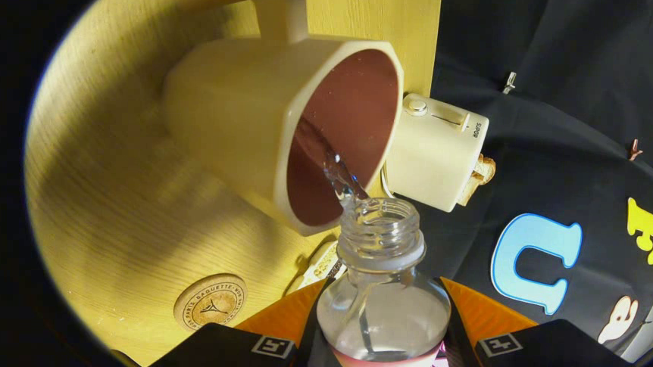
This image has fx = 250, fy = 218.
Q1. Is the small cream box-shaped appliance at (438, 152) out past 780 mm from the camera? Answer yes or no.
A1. No

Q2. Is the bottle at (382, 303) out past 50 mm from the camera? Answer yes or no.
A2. Yes

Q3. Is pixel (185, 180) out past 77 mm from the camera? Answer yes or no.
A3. Yes

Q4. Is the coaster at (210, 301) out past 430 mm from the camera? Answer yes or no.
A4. No

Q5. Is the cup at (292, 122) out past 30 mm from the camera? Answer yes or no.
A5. Yes

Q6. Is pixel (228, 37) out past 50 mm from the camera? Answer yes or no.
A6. Yes

